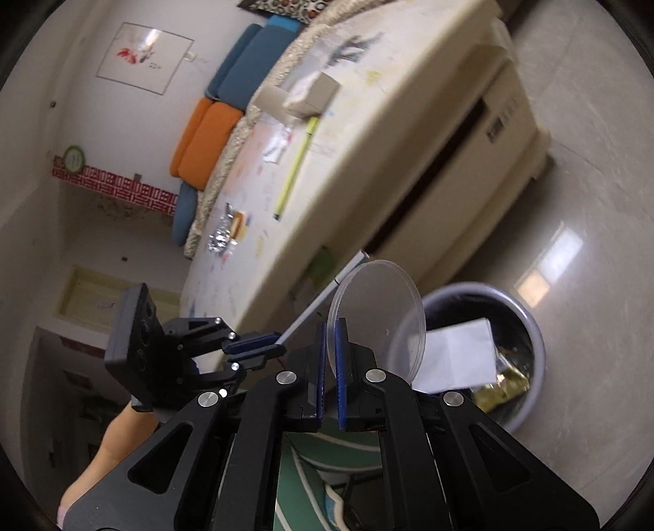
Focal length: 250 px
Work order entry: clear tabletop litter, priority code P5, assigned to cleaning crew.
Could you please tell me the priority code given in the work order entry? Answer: Priority code P5
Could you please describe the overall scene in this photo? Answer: A black gripper is in the foreground of an indoor room with a shiny grey floor, next to a white table with small items on it. A round bin with some rubbish inside stands beside the table, and blue and orange cushions are visible beyond it. A framed picture hangs on the white wall in the background.
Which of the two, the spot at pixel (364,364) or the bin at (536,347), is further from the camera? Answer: bin at (536,347)
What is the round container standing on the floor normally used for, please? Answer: It is normally used for collecting rubbish.
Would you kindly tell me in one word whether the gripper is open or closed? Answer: Closed
